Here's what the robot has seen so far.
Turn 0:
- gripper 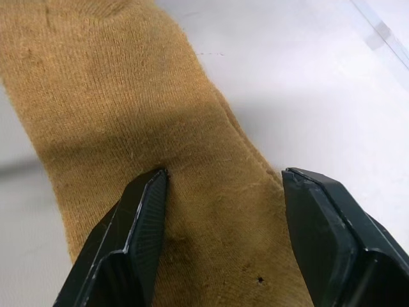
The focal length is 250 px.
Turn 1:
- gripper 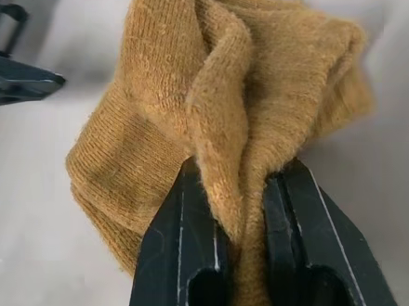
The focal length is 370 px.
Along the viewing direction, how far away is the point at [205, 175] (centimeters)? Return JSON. {"result_cm": 6.8}
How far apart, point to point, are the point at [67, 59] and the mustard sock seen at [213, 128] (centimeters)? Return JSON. {"result_cm": 14.2}
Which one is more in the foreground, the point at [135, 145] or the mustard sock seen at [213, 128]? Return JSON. {"result": "mustard sock seen at [213, 128]"}
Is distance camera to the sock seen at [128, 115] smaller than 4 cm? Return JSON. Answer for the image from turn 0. {"result": false}
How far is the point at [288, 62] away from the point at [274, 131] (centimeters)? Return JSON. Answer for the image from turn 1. {"result_cm": 2.1}
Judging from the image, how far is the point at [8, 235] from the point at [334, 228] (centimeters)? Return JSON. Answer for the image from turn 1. {"result_cm": 16.5}
